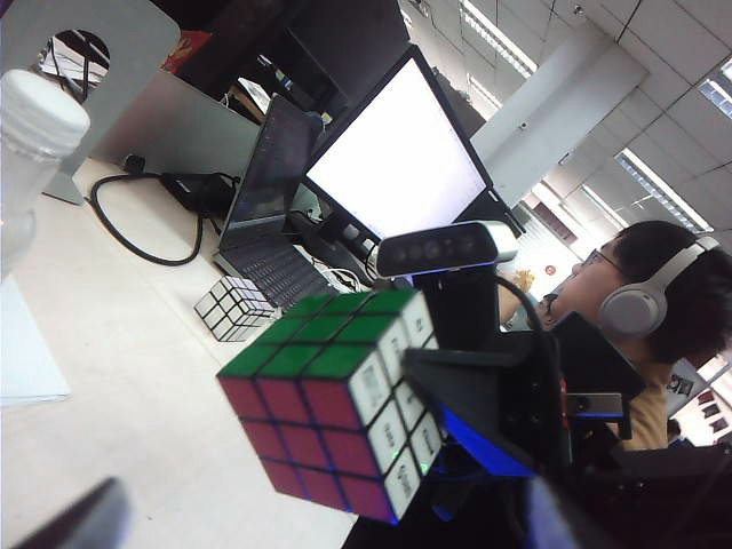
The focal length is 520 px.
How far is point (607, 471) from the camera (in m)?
0.313
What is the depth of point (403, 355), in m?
0.176
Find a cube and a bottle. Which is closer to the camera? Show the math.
Cube: pixel (235, 308), depth ≈ 61.5 cm
Bottle: pixel (44, 125), depth ≈ 23.8 cm
Compare the depths: 23.8 < 61.5
Answer: bottle
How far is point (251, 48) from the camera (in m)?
0.933
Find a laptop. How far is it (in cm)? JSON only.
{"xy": [255, 252], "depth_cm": 89.1}
